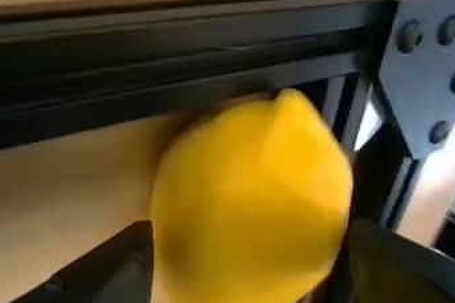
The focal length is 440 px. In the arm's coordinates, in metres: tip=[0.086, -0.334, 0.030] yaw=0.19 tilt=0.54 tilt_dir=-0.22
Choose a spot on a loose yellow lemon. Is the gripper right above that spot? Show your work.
Loose yellow lemon: pixel (249, 217)
Where the gripper would land: (252, 243)
Error right in the picture ≈ -0.003 m
Error up in the picture ≈ 0.011 m
Picture right, in the arm's axes = (cos(yaw), sin(yaw)) = (cos(0.19), sin(0.19)) = (0.982, 0.189)
Picture up, in the arm's axes = (-sin(yaw), cos(yaw)) = (-0.189, 0.982)
Move = error right × picture right + error up × picture up = -0.003 × (0.982, 0.189) + 0.011 × (-0.189, 0.982) = (-0.005, 0.010) m
Goal = tip + move = (0.086, -0.334) + (-0.005, 0.010) = (0.081, -0.324) m
Length of the move = √((-0.005)² + 0.010²) = 0.011 m
Lined up (within 0.02 m)? 0.011 < 0.02, so yes
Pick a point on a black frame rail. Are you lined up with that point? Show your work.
Black frame rail: pixel (50, 48)
Where the gripper would land: (252, 243)
Error right in the picture ≈ -0.036 m
Error up in the picture ≈ 0.050 m
Picture right, in the arm's axes = (cos(yaw), sin(yaw)) = (cos(0.19), sin(0.19)) = (0.982, 0.189)
Picture up, in the arm's axes = (-sin(yaw), cos(yaw)) = (-0.189, 0.982)
Move = error right × picture right + error up × picture up = -0.036 × (0.982, 0.189) + 0.050 × (-0.189, 0.982) = (-0.045, 0.042) m
Goal = tip + move = (0.086, -0.334) + (-0.045, 0.042) = (0.041, -0.292) m
Length of the move = √((-0.045)² + 0.042²) = 0.062 m
Lined up (within 0.02 m)? 0.062 ≥ 0.02, so no
